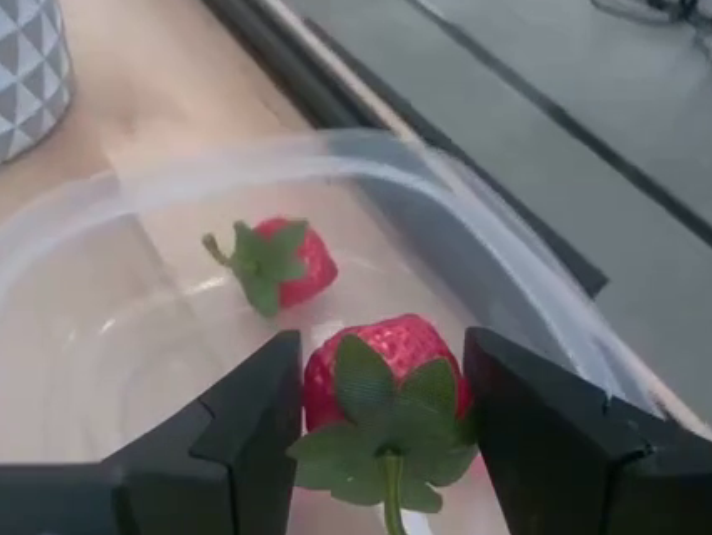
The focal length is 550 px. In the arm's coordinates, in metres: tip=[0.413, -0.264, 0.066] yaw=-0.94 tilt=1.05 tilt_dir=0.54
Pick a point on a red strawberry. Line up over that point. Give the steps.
Red strawberry: at (403, 336)
Spot straight below the gripper: (385, 349)
Offset right in the image ≈ 0.002 m
Offset up in the image ≈ -0.003 m
Image right, in the arm's axes = (cos(yaw), sin(yaw)) = (cos(-0.94), sin(-0.94)) = (0.590, -0.808)
Image up, in the arm's axes = (-sin(yaw), cos(yaw)) = (0.808, 0.590)
Move = offset right · image right + offset up · image up = 0.002 · (0.590, -0.808) + (-0.003) · (0.808, 0.590) = (-0.001, -0.003) m
Goal = tip + move = (0.413, -0.264) + (-0.001, -0.003) = (0.412, -0.267) m
Length of the move = √((-0.001)² + (-0.003)²) = 0.003 m
Lined up to begin with (within 0.02 m)? 0.003 < 0.02, so yes
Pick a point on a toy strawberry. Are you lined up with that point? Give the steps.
Toy strawberry: at (385, 447)
Spot straight below the gripper: (385, 349)
Offset right in the image ≈ -0.001 m
Offset up in the image ≈ -0.020 m
Image right, in the arm's axes = (cos(yaw), sin(yaw)) = (cos(-0.94), sin(-0.94)) = (0.590, -0.808)
Image up, in the arm's axes = (-sin(yaw), cos(yaw)) = (0.808, 0.590)
Move = offset right · image right + offset up · image up = -0.001 · (0.590, -0.808) + (-0.020) · (0.808, 0.590) = (-0.017, -0.011) m
Goal = tip + move = (0.413, -0.264) + (-0.017, -0.011) = (0.396, -0.275) m
Length of the move = √((-0.017)² + (-0.011)²) = 0.02025 m
Lined up (within 0.02 m)? 0.02025 ≥ 0.02, so no
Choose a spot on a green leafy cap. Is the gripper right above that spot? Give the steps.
Green leafy cap: at (266, 263)
Spot straight below the gripper: (385, 349)
Offset right in the image ≈ -0.025 m
Offset up in the image ≈ 0.053 m
Image right, in the arm's axes = (cos(yaw), sin(yaw)) = (cos(-0.94), sin(-0.94)) = (0.590, -0.808)
Image up, in the arm's axes = (-sin(yaw), cos(yaw)) = (0.808, 0.590)
Move = offset right · image right + offset up · image up = -0.025 · (0.590, -0.808) + 0.053 · (0.808, 0.590) = (0.028, 0.051) m
Goal = tip + move = (0.413, -0.264) + (0.028, 0.051) = (0.441, -0.213) m
Length of the move = √(0.028² + 0.051²) = 0.058 m
Lined up (within 0.02 m)? 0.058 ≥ 0.02, so no
